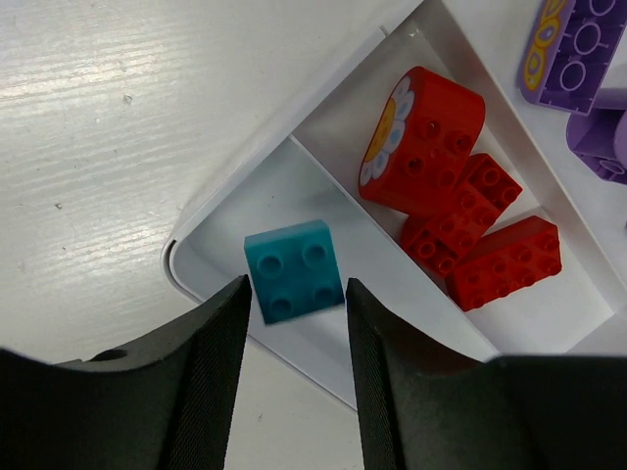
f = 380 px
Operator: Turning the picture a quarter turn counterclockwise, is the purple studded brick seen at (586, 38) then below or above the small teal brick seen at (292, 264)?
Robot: above
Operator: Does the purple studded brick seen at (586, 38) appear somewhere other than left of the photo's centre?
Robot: yes
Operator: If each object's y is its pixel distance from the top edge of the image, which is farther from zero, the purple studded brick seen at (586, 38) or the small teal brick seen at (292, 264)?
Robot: the small teal brick
